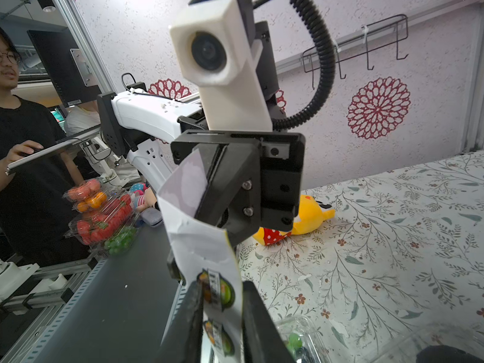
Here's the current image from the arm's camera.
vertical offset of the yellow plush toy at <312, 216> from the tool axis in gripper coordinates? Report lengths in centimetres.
down: 20.3 cm
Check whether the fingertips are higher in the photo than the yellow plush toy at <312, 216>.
no
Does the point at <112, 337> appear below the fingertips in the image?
yes
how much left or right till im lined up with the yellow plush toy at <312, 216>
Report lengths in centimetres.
right: 21.1 cm
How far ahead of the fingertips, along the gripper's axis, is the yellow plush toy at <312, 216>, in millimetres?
333 mm
